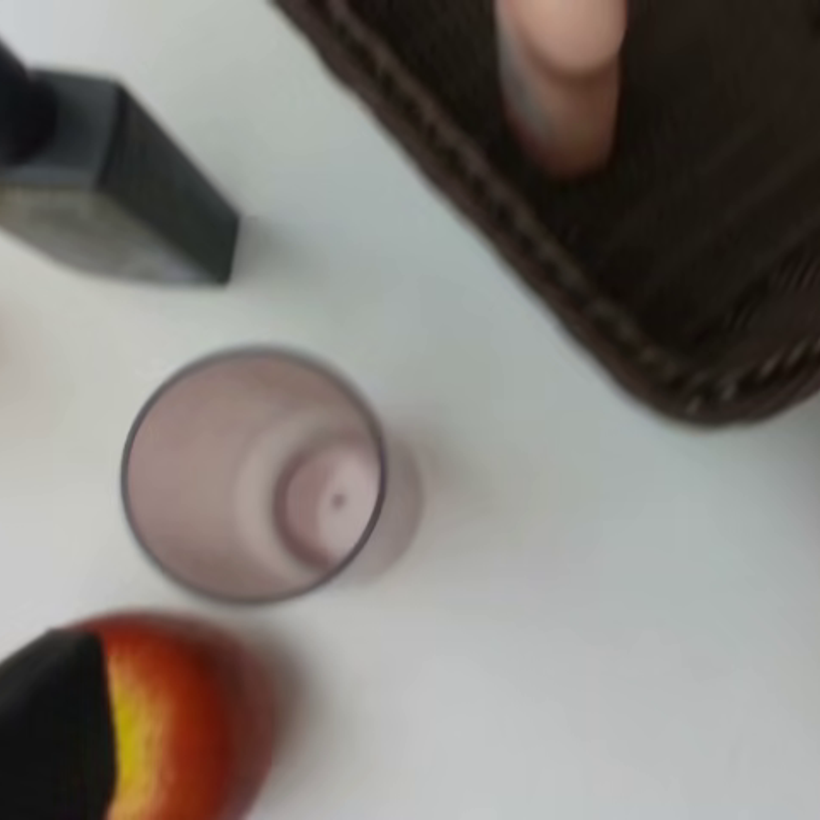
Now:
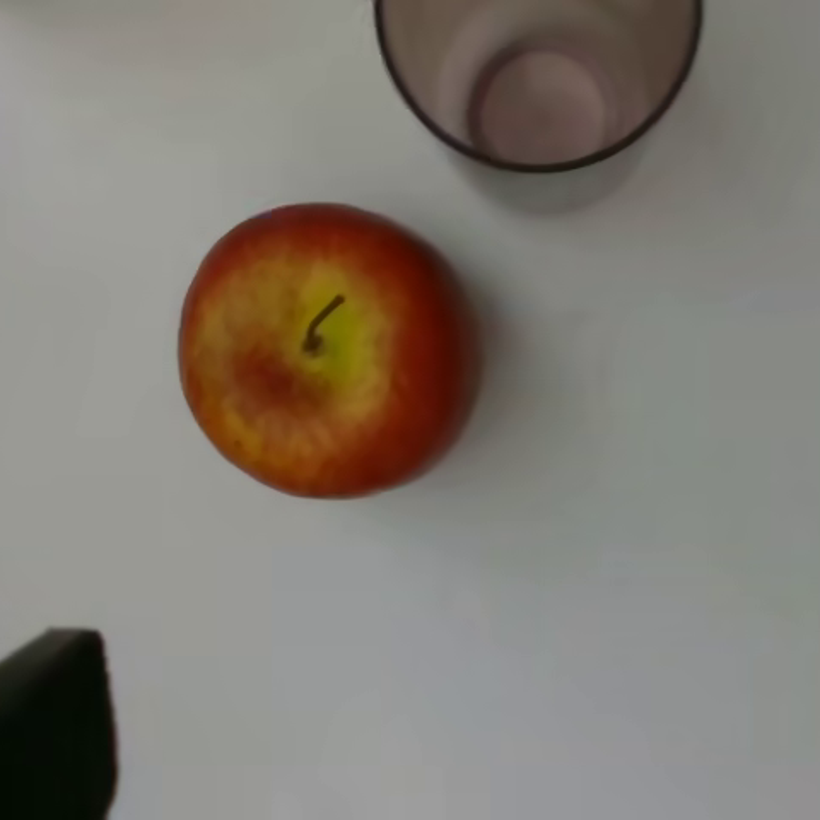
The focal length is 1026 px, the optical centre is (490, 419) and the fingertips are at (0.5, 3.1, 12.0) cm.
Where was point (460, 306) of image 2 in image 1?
[242, 699]
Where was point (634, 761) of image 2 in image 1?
out of view
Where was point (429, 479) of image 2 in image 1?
out of view
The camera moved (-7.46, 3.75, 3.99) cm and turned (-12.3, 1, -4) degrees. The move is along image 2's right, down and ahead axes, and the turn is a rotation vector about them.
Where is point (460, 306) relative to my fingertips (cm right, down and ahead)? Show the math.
Same point in image 1: (242, 699)
Lens distortion: small
Corrected for the turn = (242, 699) rotated by (12.3, -1, 4) degrees = (220, 455)
Parallax in x = 220 - 460 = -240 px
Pixels from centre = 220 - 490 = -270 px
Depth = (focal length * move right - pixels from centre * move ahead) / parallax = (1026 * (-7.46) - (-270) * 3.99) / (-240) = (-7653.96 - (-1077.3)) / (-240) = -6576.66 / (-240) = 27.4 cm
Right of the camera = (x - centre x) * depth / focal length = (460 - 490) * 27.4 / 1026 = -0.8 cm
Down from the camera = (y - centre y) * depth / focal length = (306 - 419) * 27.4 / 1026 = -3.0 cm
From the fingertips = (right, down, depth) - fingertips = (-0.8, -3.0, 27.4) - (0.5, 3.1, 12.0) = (-1.3, -6.1, 15.4) cm
Would the fingertips close on that exact spot? no
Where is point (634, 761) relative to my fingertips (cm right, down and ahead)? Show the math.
Same point in image 1: out of view, so can't triangulate
Depth by eye ~ 33.1 cm
Right of the camera = (x - centre x) * depth / focal length = (634 - 490) * 33.1 / 1026 = 4.6 cm
Down from the camera = (y - centre y) * depth / focal length = (761 - 419) * 33.1 / 1026 = 11.0 cm
From the fingertips = (right, down, depth) - fingertips = (4.6, 11.0, 33.1) - (0.5, 3.1, 12.0) = (4.1, 7.9, 21.1) cm
Would the fingertips close on that exact spot? no
